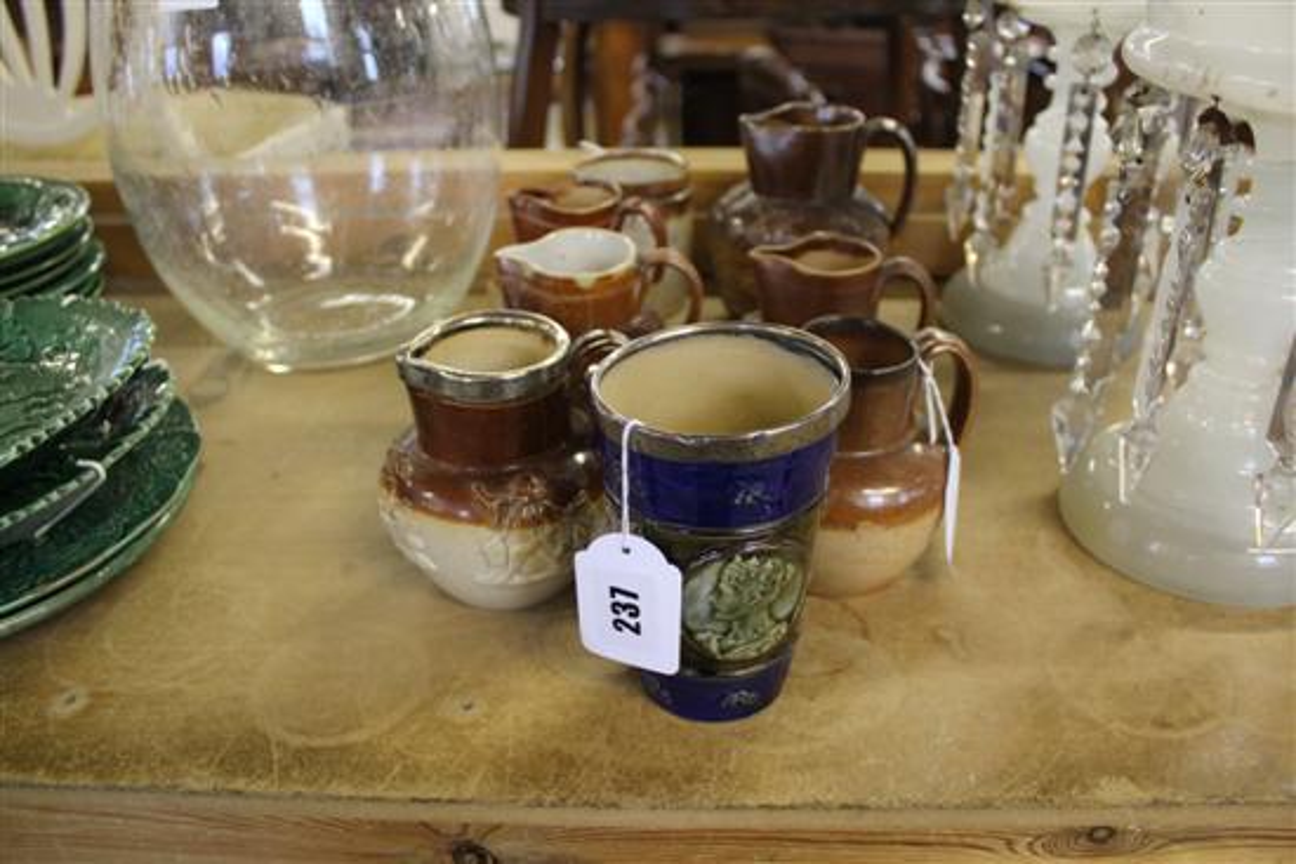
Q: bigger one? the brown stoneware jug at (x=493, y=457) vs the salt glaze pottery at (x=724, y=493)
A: the salt glaze pottery
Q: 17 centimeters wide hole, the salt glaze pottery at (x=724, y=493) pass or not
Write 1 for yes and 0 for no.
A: 1
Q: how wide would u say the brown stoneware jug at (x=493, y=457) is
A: 7.7 centimeters
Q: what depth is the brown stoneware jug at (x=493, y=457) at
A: 63.2 centimeters
